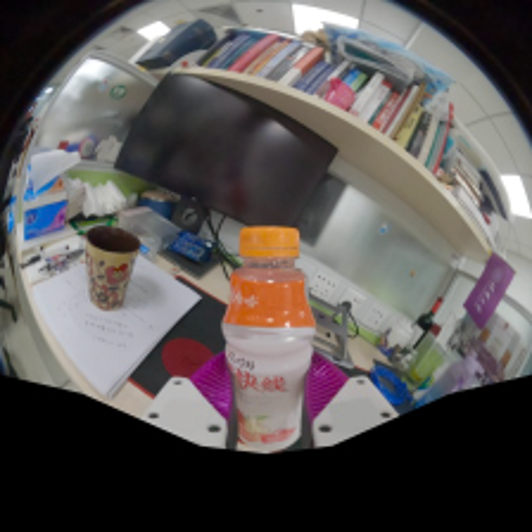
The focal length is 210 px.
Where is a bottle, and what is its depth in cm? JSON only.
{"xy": [269, 328], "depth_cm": 9.8}
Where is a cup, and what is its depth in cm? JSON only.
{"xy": [110, 274], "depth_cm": 21.1}
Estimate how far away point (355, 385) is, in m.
0.084
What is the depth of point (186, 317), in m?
0.349
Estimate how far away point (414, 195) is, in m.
0.451
